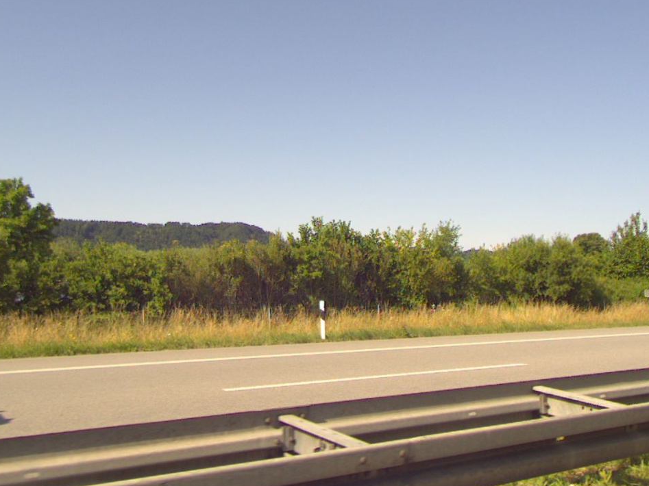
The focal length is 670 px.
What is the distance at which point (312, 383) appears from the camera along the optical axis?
350 inches

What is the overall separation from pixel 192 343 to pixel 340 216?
18588 millimetres

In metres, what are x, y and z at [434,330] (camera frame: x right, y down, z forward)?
(3.03, 2.36, 19.12)

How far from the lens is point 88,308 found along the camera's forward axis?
79.6 ft

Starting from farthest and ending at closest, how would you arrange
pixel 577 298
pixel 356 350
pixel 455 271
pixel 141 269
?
pixel 577 298
pixel 455 271
pixel 141 269
pixel 356 350

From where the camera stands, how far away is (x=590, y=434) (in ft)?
12.8

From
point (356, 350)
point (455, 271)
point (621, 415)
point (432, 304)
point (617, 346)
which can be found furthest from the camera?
point (455, 271)

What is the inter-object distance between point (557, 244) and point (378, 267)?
11.2 meters

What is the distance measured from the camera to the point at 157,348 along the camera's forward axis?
13.7m

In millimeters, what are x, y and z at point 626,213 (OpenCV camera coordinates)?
(19765, -1829, 46784)

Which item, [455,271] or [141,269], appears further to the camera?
[455,271]

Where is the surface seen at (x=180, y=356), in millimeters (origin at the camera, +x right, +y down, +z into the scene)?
(-2689, 2027, 12335)

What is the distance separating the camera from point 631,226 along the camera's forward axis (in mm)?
46888

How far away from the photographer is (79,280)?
24.3 meters

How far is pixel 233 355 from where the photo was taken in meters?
12.4

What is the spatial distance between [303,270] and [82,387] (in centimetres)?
2026

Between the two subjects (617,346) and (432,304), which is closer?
(617,346)

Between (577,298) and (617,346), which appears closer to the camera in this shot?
(617,346)

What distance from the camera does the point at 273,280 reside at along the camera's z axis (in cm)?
2938

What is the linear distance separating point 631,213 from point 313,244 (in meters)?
27.9

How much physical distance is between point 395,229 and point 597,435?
29.9 metres

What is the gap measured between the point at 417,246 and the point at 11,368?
24.7m

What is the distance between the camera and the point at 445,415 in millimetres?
4199
